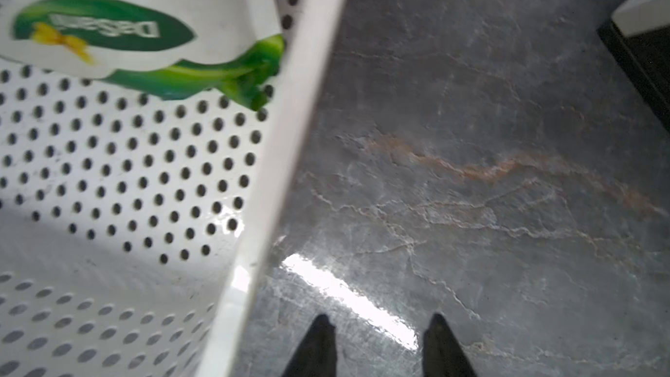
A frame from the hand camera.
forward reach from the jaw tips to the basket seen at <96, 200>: 8.7 centimeters
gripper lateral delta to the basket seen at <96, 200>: 15.8 centimeters left
